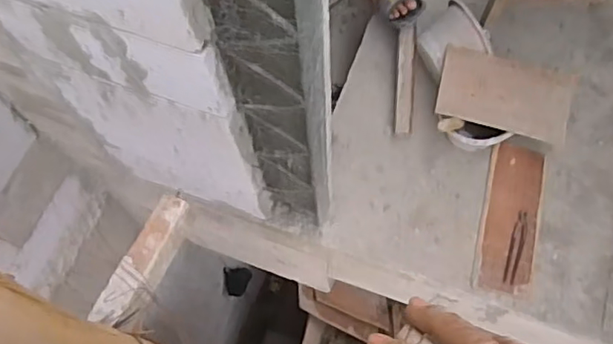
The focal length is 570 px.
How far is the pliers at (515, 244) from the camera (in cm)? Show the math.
Edges: (524, 211), (508, 285)
Actual size parallel to the image plane ≈ 21.8 cm
Size in the image = √((524 − 508)² + (285 − 211)²) = 76 px
Depth = focal length × actual size ÷ size in the image = 570 × 21.8 ÷ 76 = 163.5 cm
